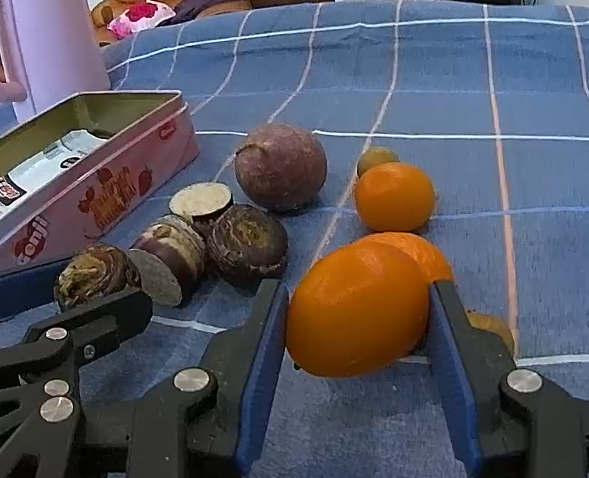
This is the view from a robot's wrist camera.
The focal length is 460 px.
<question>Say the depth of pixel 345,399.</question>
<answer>Its depth is about 15.4cm.</answer>
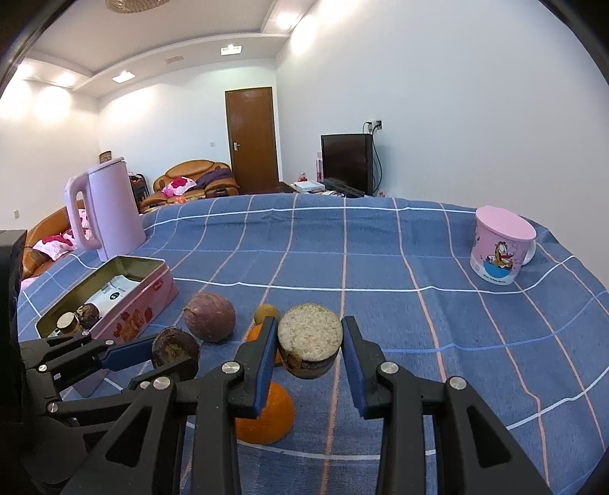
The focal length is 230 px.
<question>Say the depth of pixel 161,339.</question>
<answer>Its depth is about 13.5cm.</answer>
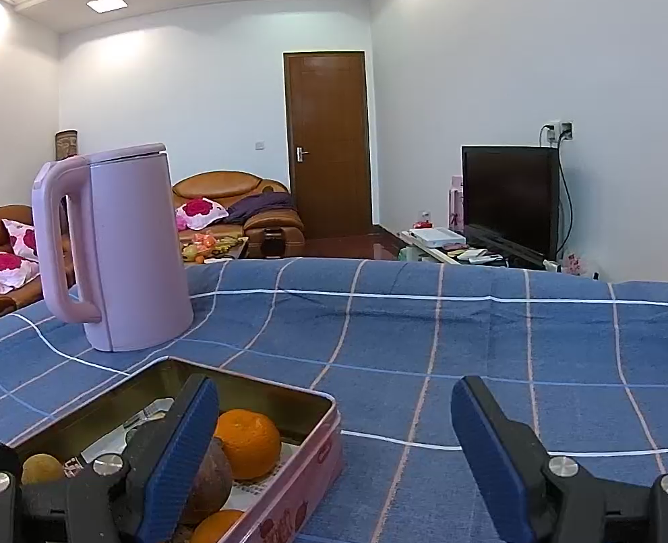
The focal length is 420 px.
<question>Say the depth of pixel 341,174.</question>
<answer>Its depth is about 436.1cm.</answer>
